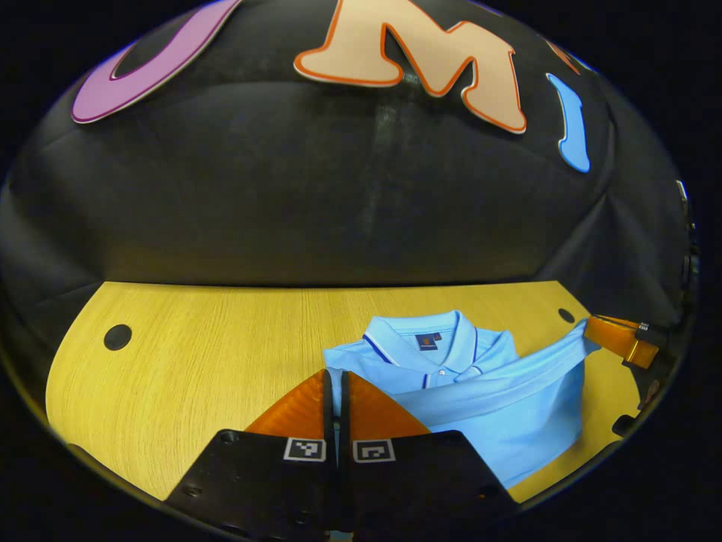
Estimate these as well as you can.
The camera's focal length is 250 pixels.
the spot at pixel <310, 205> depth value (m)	0.256
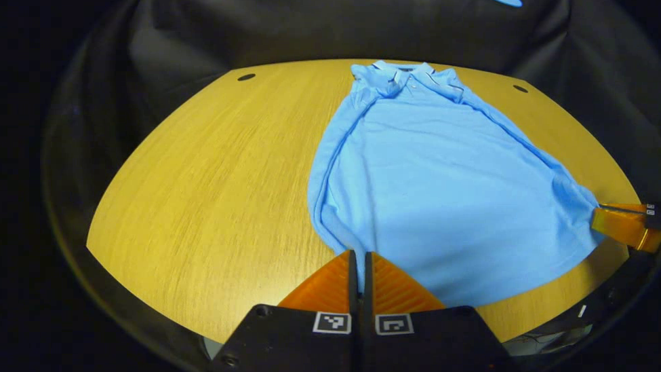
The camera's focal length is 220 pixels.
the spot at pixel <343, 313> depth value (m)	0.074
